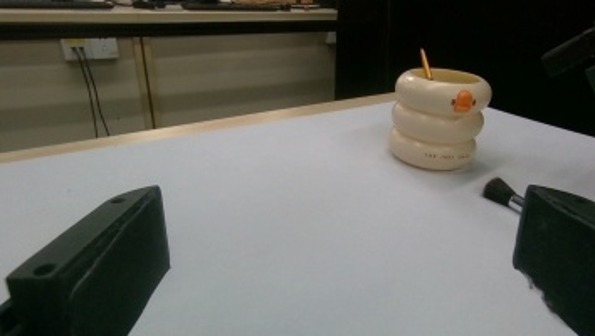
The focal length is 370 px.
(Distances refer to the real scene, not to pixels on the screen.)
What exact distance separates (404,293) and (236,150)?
27.2cm

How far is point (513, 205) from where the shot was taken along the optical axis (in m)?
0.340

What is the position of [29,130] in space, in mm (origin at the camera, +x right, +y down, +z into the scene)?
(-945, -133, 1291)

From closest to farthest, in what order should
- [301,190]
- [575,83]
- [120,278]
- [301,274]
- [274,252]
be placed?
1. [120,278]
2. [301,274]
3. [274,252]
4. [301,190]
5. [575,83]

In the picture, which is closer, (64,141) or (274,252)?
(274,252)

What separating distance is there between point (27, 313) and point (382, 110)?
601 millimetres

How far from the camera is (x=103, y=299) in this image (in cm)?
6.6

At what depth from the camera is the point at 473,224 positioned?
319 millimetres

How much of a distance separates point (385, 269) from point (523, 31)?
1173mm

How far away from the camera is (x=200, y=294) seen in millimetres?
236

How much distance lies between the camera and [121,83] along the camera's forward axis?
55.58 inches

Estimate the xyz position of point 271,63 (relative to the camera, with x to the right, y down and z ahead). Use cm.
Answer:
(-12.5, -50.4, 176.4)

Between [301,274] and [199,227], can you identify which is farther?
[199,227]

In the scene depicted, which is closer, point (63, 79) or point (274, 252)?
point (274, 252)

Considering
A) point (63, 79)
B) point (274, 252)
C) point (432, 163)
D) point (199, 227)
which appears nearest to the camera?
point (274, 252)

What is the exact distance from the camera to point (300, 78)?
1889 mm

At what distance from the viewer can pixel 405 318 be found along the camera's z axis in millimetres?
223

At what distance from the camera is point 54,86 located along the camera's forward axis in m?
1.287

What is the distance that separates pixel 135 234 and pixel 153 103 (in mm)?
1575

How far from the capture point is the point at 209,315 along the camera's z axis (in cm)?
22.1

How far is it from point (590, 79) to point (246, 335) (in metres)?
0.311

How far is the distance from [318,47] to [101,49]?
1.011 m

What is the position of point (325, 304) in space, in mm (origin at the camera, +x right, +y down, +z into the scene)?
(18, 88, 231)
